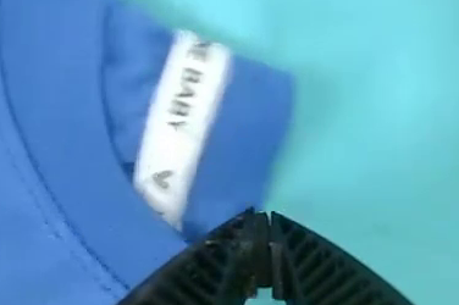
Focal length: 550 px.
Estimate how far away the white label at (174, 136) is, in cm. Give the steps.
Real size ≈ 4.0 cm
Edges: (152, 206), (206, 41)
Apparent size = √((206 - 152)² + (206 - 41)²) = 174 px
Distance from the camera = focal length · real size / apparent size = 550 · 4.0 / 174 = 12.6 cm
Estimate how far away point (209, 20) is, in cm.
13.7
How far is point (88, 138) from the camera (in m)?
0.121
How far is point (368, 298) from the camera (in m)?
0.104
